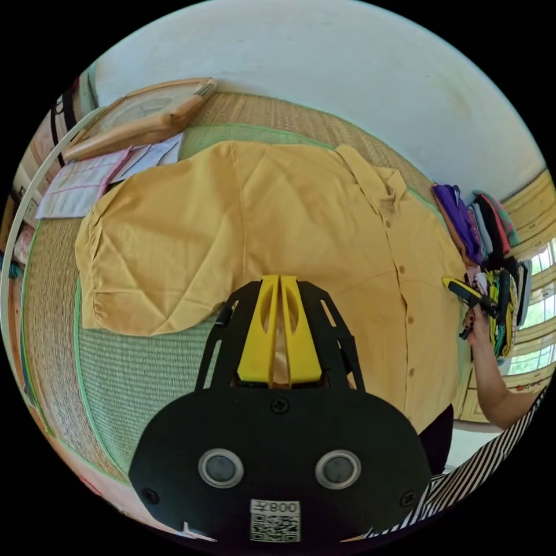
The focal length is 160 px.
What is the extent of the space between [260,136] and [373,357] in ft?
1.78

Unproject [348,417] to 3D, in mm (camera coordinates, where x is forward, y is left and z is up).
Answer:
(41, -23, -46)

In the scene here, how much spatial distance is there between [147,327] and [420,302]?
0.55 meters

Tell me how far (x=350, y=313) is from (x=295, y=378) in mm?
225

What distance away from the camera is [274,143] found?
0.31m

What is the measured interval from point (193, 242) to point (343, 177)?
360 millimetres

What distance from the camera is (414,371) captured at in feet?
0.90

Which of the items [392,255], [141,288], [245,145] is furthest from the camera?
[392,255]

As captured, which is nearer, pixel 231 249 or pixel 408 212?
pixel 231 249

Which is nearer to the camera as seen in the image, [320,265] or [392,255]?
[320,265]

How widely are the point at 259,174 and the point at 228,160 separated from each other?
6.7cm

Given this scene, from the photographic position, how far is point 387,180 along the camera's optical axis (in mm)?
392

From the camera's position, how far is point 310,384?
0.06 metres

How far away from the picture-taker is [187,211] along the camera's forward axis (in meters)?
0.21

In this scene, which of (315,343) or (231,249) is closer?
(315,343)

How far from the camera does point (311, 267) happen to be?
256mm

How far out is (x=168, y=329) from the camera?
0.564 ft

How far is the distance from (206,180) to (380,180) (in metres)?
0.40

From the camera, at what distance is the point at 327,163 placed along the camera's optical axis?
1.052 ft

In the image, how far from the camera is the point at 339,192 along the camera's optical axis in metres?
0.31

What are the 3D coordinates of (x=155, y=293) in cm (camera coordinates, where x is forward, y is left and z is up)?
(17.6, 16.6, -1.4)

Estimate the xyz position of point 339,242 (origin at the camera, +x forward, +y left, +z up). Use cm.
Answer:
(28.2, -10.6, 7.3)

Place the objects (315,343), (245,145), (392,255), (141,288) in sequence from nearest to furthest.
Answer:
1. (315,343)
2. (141,288)
3. (245,145)
4. (392,255)
